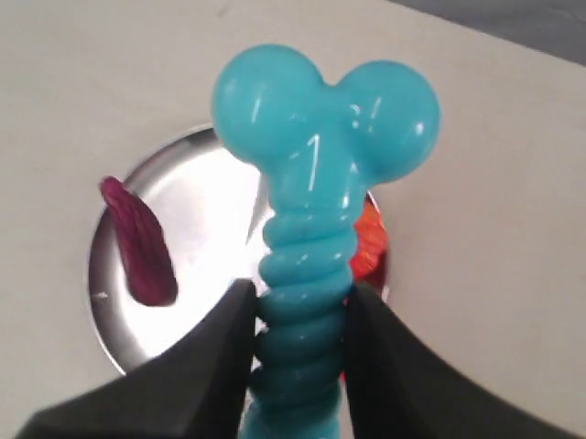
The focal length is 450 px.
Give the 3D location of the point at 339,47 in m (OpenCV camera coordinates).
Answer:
(0.046, -0.151, 0.443)

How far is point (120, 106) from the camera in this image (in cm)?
43.0

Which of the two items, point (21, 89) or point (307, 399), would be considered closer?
point (307, 399)

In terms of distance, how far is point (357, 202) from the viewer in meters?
0.107

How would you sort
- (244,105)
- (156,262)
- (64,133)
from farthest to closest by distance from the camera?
(64,133), (156,262), (244,105)

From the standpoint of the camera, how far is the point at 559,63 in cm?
43.8

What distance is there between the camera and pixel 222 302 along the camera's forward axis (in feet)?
0.327

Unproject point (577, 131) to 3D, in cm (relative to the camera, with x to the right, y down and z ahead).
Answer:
(26.6, -6.5, 42.5)

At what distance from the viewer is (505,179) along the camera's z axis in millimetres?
416

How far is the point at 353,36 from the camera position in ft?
1.462

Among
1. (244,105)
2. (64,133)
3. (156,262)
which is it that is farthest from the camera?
(64,133)

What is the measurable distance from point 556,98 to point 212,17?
1.115 feet

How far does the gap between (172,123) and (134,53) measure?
0.271 ft

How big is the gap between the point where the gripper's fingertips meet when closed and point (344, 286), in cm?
2.2

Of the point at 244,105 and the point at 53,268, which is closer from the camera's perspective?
the point at 244,105

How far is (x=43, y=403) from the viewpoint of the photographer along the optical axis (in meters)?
0.378

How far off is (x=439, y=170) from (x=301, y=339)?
34.7 centimetres

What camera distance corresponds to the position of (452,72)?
1.434ft

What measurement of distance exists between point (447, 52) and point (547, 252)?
0.683ft

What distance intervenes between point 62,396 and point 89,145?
0.218 metres

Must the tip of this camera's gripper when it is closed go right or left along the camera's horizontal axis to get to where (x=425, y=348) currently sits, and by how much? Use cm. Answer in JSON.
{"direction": "right", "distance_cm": 2.3}

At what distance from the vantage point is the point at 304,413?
10.3 centimetres

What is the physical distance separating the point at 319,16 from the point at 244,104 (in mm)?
388

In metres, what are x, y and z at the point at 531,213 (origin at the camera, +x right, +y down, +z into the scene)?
(0.215, 0.011, 0.410)

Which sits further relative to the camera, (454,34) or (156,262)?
(454,34)

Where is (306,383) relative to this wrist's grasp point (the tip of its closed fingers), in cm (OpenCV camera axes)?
(0.2, 0.8, -1.8)

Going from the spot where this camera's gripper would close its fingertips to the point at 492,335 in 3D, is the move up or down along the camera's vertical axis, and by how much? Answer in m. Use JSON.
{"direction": "down", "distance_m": 0.081}
